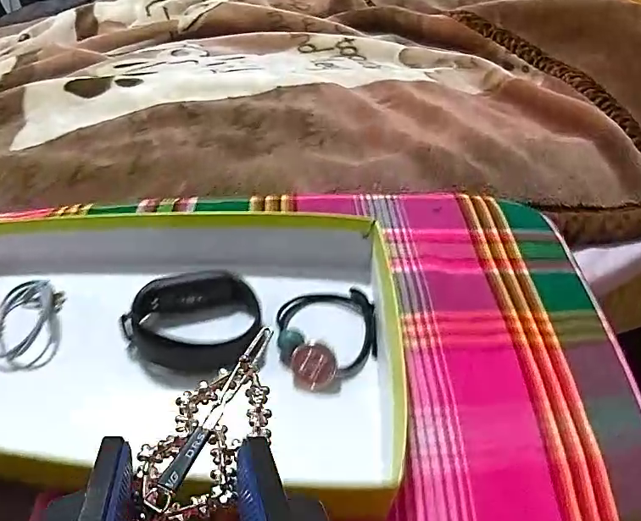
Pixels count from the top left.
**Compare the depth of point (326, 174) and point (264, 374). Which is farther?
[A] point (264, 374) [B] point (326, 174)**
B

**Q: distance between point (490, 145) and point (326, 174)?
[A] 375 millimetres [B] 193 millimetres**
B

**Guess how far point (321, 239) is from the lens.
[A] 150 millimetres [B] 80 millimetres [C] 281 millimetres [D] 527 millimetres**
C

